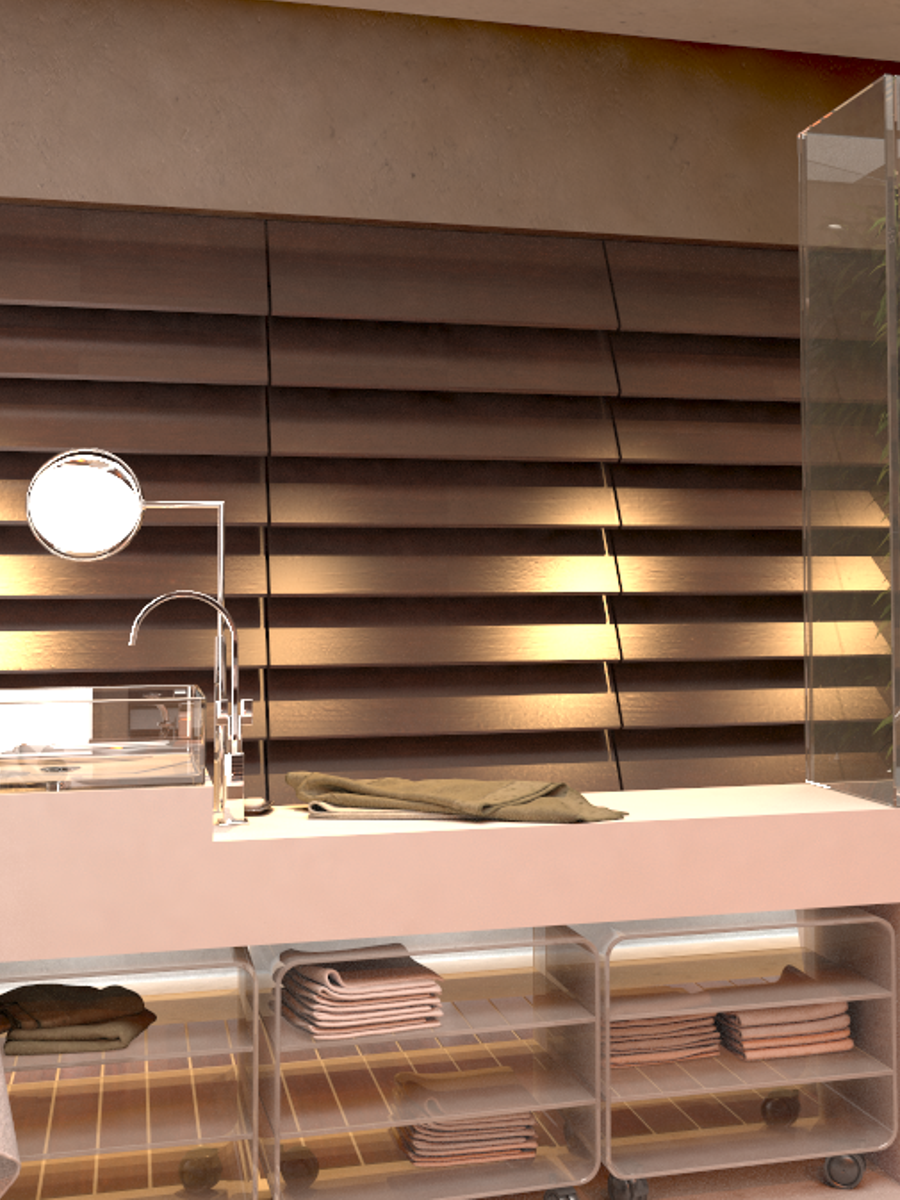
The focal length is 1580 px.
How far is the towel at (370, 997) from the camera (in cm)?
240.1
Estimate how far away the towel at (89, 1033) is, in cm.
231.4
